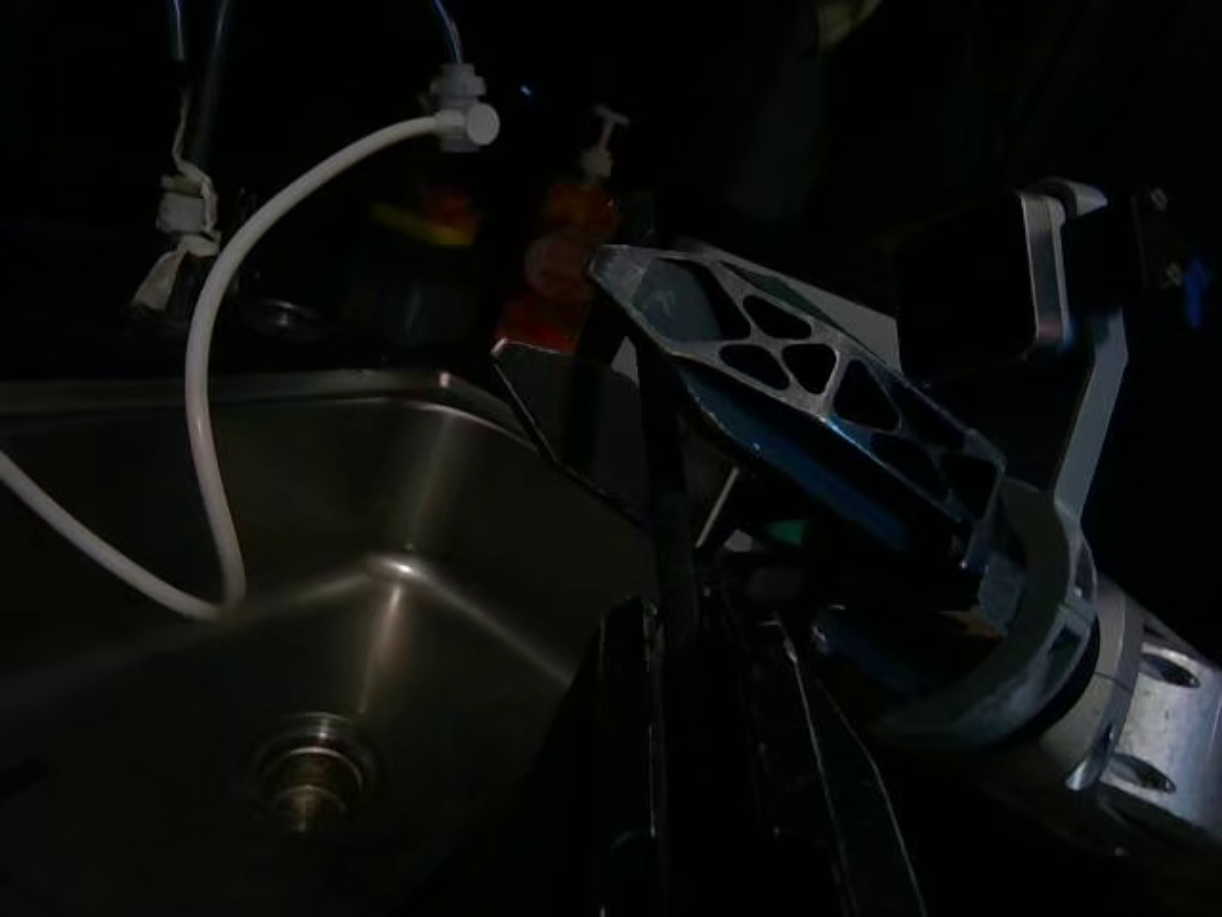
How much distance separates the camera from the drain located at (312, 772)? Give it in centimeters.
53.2 centimeters.
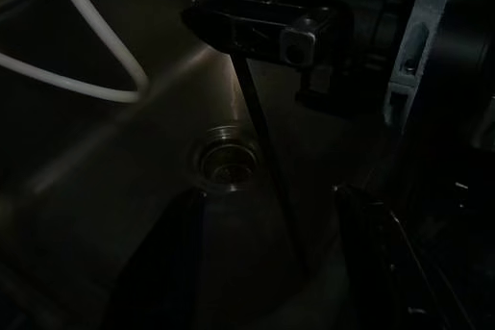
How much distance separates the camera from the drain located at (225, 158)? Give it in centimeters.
47.5 centimeters.
